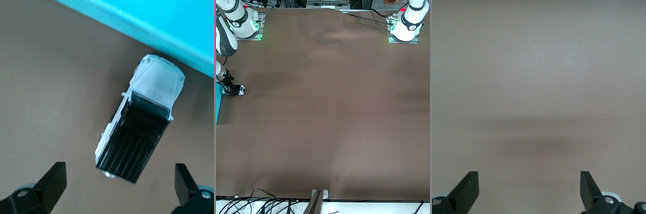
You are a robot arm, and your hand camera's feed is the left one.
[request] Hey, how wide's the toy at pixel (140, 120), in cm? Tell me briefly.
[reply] The toy at pixel (140, 120) is roughly 5.2 centimetres across.
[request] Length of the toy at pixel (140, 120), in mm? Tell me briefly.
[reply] Judging from the image, the toy at pixel (140, 120) is about 127 millimetres long.
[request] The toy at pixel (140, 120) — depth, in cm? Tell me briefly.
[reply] The camera sees the toy at pixel (140, 120) at a depth of 17.1 centimetres.
